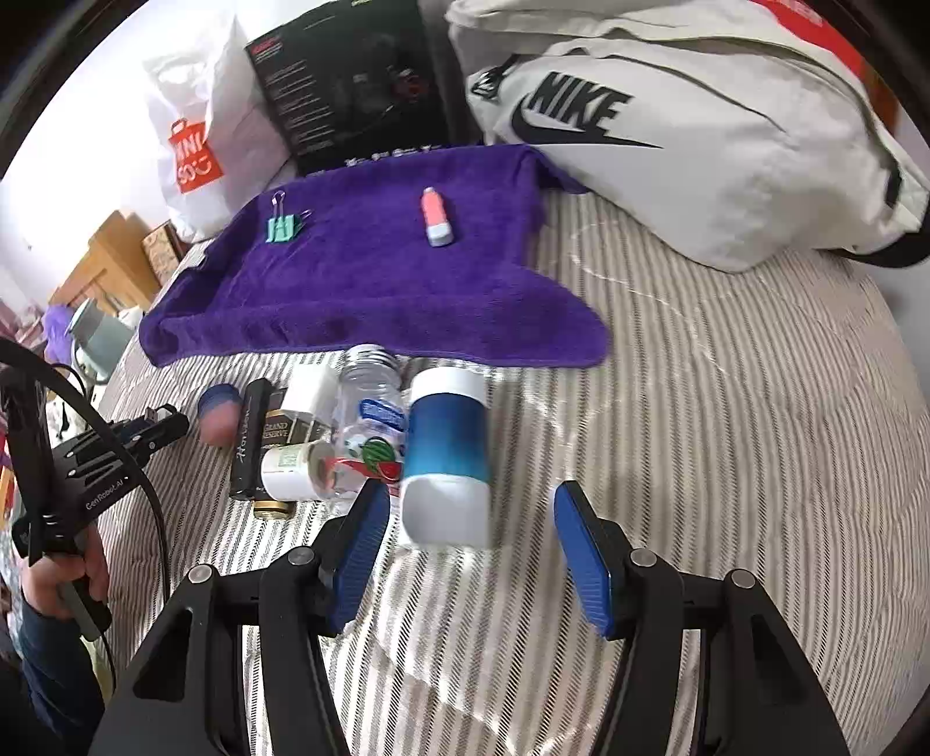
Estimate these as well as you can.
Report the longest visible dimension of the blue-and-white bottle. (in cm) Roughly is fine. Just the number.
7

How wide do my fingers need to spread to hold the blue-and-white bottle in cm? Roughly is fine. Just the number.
3

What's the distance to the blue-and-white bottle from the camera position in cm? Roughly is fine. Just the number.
13

